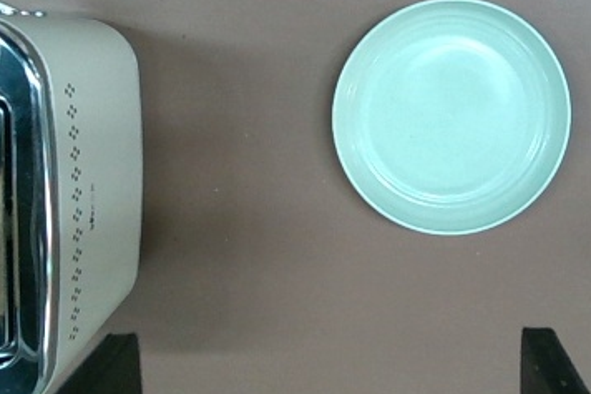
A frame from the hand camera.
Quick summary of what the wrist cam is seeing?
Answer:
A pale green plate sits on a brownish-grey surface at upper right, with part of a cream and chrome toaster at the left edge and dark gripper tips in the bottom corners.
Say whether the arm needs to shift left or right to align with the toaster @ x=92, y=178.
Answer:
Left.
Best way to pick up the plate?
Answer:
Grip it gently by the rim and keep it level as you lift.
Along the gripper's axis, how far is the toaster @ x=92, y=178 ahead of the jaws?
Answer:
About 26.0 cm.
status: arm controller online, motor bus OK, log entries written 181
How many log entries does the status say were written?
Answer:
181 entries
